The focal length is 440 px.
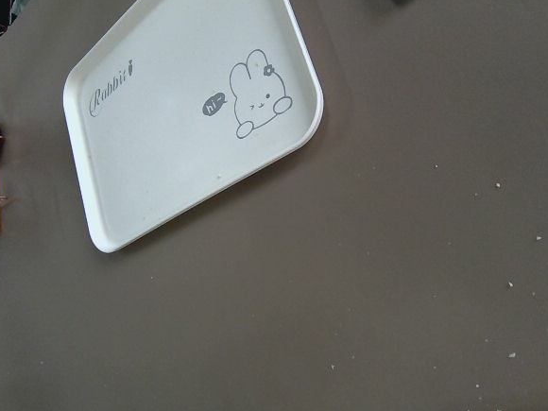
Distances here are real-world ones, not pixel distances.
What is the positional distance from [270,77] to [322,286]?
17.0cm

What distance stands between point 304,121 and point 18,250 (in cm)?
47.9

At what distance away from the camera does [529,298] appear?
0.243m

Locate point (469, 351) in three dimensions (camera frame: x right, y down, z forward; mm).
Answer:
(117, 88, 261)

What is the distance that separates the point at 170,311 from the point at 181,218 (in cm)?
9.0

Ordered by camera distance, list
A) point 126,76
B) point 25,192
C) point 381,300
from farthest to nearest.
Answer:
1. point 25,192
2. point 126,76
3. point 381,300

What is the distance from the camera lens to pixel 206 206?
1.291 feet

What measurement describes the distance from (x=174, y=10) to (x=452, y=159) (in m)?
0.301

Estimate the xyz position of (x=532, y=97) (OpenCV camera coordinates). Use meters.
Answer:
(0.146, -0.061, 0.244)

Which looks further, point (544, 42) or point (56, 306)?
point (56, 306)

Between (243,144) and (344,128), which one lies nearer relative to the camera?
(344,128)

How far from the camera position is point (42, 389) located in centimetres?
55.5

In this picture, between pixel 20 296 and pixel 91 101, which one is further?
pixel 20 296

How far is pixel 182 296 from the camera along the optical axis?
1.342 feet

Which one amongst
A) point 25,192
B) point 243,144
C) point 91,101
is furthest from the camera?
point 25,192

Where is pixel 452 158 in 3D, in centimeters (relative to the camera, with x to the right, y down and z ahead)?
(11.1, -2.9, 27.0)

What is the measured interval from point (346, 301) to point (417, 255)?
6.2cm

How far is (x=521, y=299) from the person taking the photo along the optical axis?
0.245m

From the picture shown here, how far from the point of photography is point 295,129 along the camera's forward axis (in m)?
0.336

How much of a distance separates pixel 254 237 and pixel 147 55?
0.226 m

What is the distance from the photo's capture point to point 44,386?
55.2cm

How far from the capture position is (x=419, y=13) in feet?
0.930

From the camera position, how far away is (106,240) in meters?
0.469
